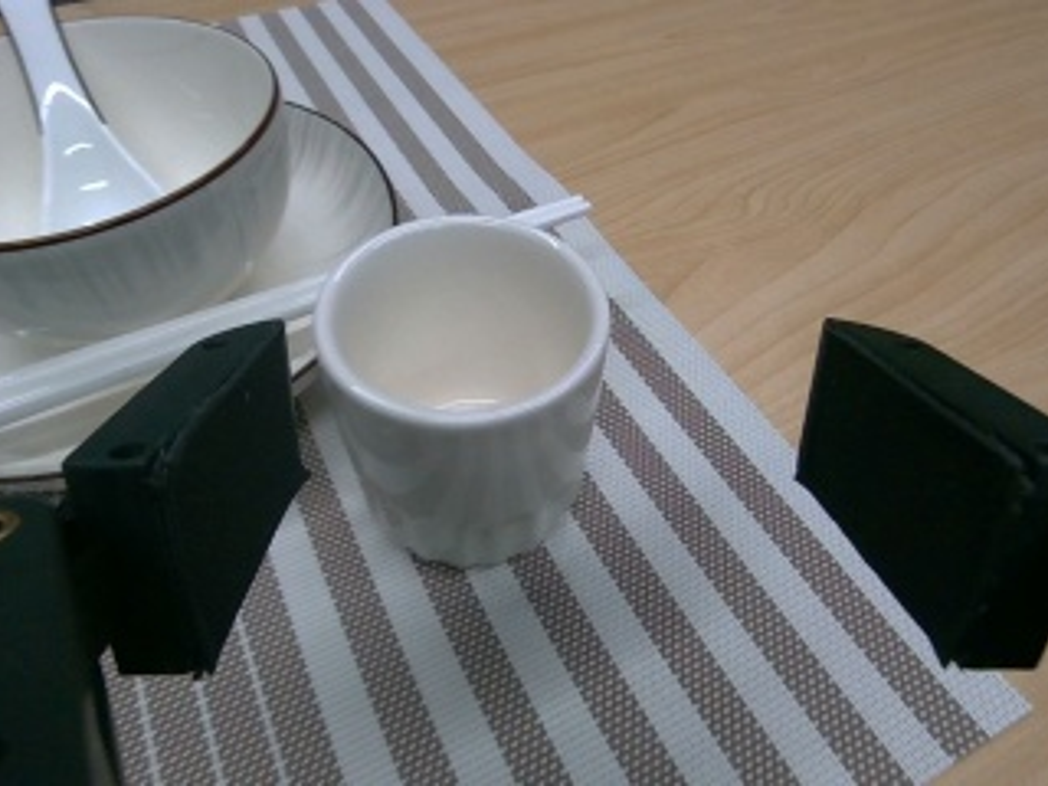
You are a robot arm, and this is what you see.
In real life, the small white glazed ceramic cup @ (463, 312) is about 8.6 cm long.
To grasp the small white glazed ceramic cup @ (463, 312), the gripper must open about 5.4 cm.
Looking through the camera, the small white glazed ceramic cup @ (463, 312) is about 18.7 cm away.
